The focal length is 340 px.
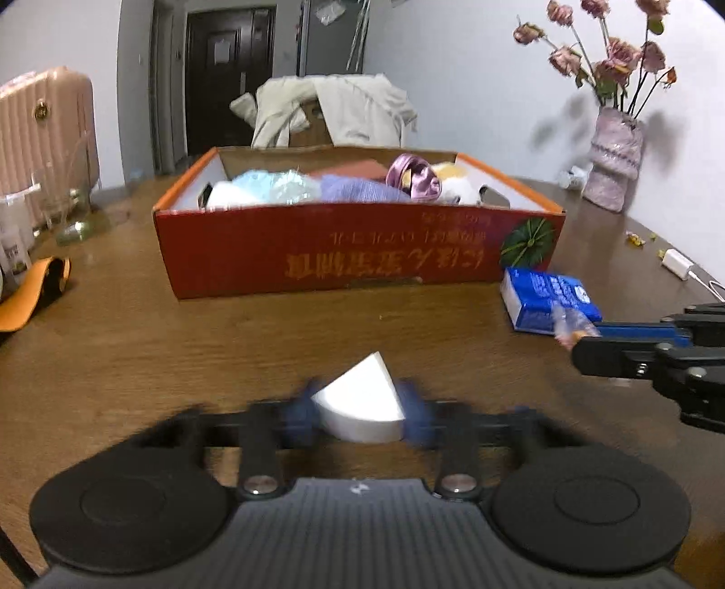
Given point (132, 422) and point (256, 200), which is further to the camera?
point (256, 200)

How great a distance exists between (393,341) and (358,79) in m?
1.084

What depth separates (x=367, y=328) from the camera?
22.0cm

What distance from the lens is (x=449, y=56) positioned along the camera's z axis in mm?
1277

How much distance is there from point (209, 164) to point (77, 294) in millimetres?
192

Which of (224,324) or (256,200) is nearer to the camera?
(224,324)

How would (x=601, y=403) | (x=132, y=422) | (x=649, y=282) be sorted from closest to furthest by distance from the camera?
1. (x=132, y=422)
2. (x=601, y=403)
3. (x=649, y=282)

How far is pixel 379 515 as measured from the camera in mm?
52

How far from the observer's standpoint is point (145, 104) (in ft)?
7.470

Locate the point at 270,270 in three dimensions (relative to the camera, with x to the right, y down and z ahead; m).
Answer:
(-0.063, -0.022, 0.230)

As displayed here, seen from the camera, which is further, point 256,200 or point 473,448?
point 256,200

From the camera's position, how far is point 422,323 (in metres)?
0.229

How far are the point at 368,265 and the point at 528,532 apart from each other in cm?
21.4

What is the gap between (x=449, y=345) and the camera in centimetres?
21.3

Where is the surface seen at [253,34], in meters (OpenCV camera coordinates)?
(-1.392, -3.481, 3.200)

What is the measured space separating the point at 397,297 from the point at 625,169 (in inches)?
27.55

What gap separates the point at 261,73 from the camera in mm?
3570

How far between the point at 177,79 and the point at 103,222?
431.0 centimetres

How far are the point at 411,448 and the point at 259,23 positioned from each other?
193.64 inches

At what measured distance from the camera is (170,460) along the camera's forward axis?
0.201 feet

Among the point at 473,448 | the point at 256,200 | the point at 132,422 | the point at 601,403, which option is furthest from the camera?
the point at 256,200

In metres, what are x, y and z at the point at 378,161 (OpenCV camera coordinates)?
(0.022, -0.182, 0.412)

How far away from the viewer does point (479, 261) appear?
264 millimetres
